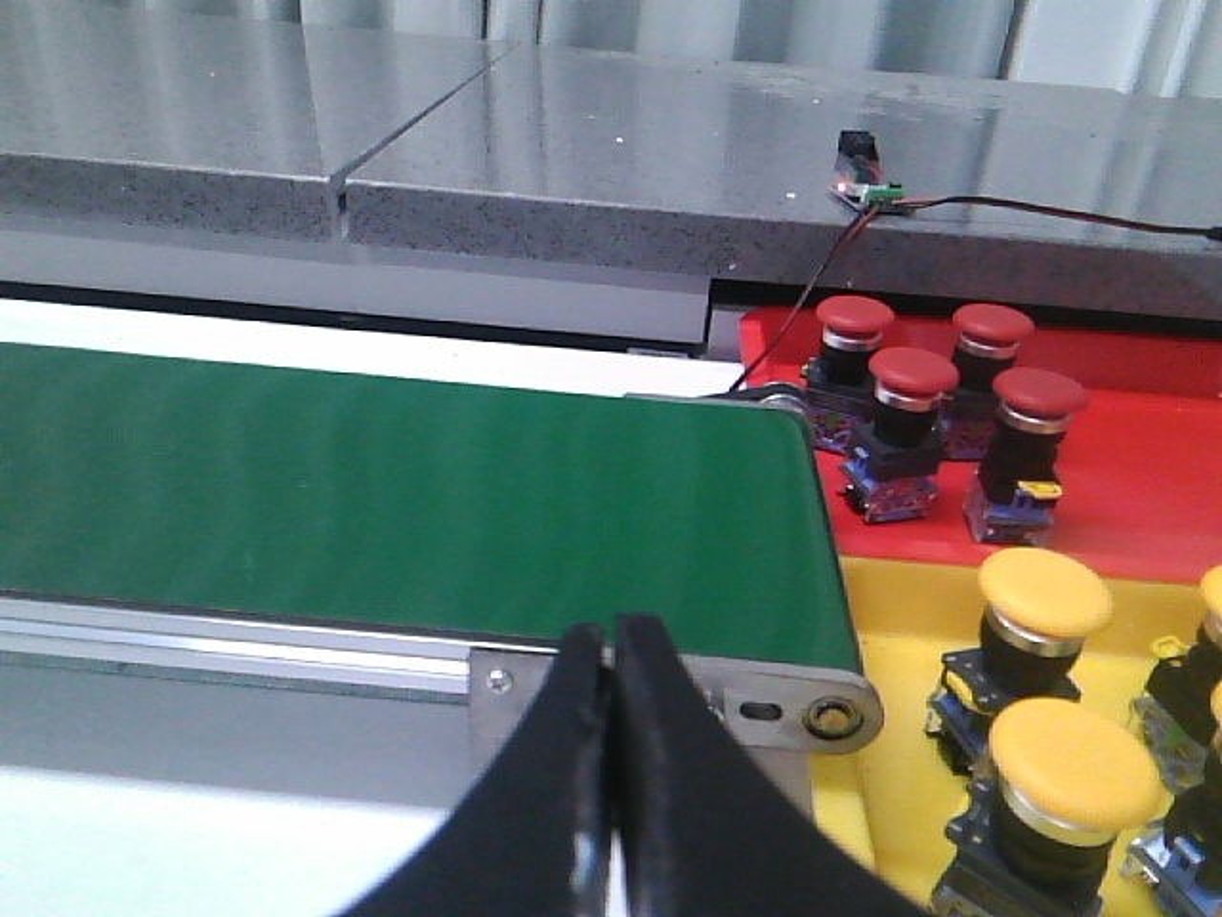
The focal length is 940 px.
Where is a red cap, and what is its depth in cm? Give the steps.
Location: (854, 316)
Opposite edges: (818, 316), (892, 316)
Apparent size = 892 - 818 = 74 px
True size ≈ 3.6 cm
Depth = focal length · true size / apparent size = 940 · 3.6 / 74 = 45.7 cm
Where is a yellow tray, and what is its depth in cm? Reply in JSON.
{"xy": [888, 797], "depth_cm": 30.6}
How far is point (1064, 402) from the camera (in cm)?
38.9
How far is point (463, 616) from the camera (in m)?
0.268
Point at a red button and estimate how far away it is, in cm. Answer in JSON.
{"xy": [1037, 392], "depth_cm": 39.5}
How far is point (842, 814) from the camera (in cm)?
26.7
